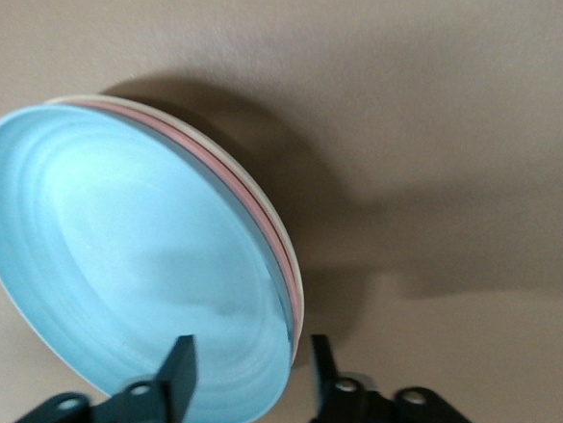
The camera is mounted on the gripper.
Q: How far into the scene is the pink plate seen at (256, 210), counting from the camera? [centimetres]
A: 14.9 centimetres
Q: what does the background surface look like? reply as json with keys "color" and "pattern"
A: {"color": "beige", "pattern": "plain"}
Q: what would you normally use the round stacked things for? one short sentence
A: they're normally used for serving or eating food.
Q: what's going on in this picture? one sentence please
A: a stack of round blue, pink and cream dishes sits on a plain beige surface, with the two black fingers of a gripper at the bottom of the view.
